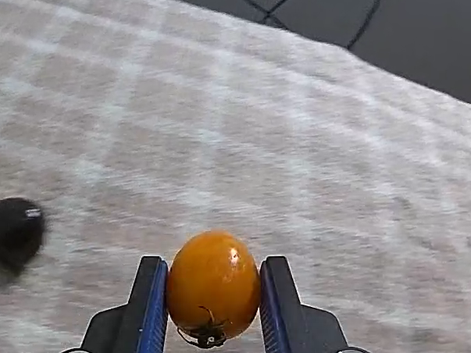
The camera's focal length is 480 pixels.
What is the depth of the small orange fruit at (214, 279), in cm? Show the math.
Actual size: about 2.9 cm
Edges: (214, 229), (214, 347)
Apparent size = 347 - 229 = 118 px
Distance from the camera = focal length * actual size / apparent size = 480 * 2.9 / 118 = 11.8 cm
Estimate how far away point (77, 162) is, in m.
0.199
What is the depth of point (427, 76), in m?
0.647
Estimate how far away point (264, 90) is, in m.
0.276
